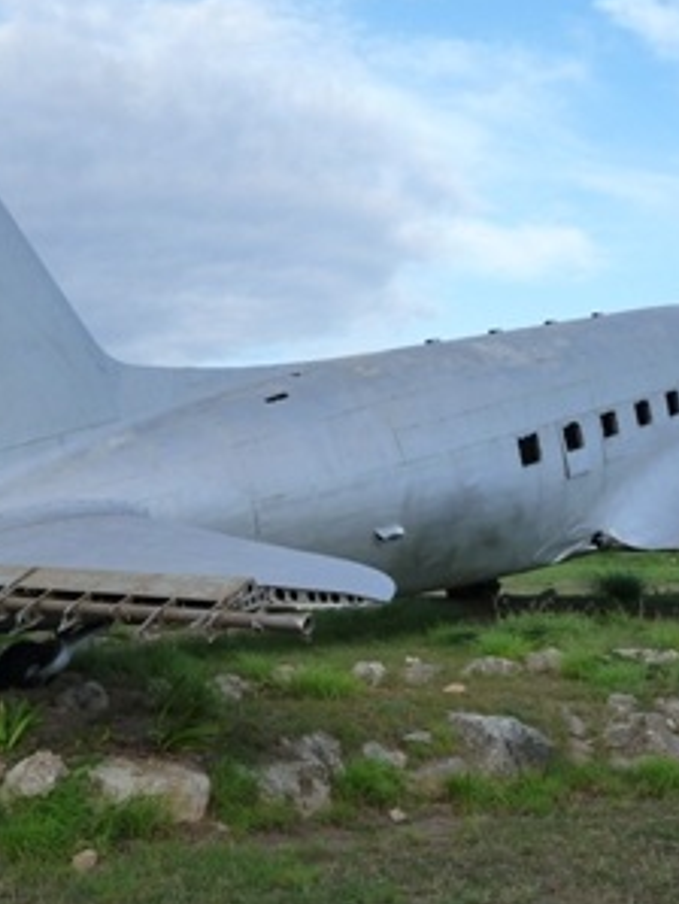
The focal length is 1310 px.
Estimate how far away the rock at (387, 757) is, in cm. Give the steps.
Edges: (361, 747), (408, 762)
Real size ~ 37.2 cm
Apparent size = sqrt((408 - 361)**2 + (762 - 747)**2) = 49 px
Distance from the camera = focal length * real size / apparent size = 1310 * 37.2 / 49 = 994.5 cm
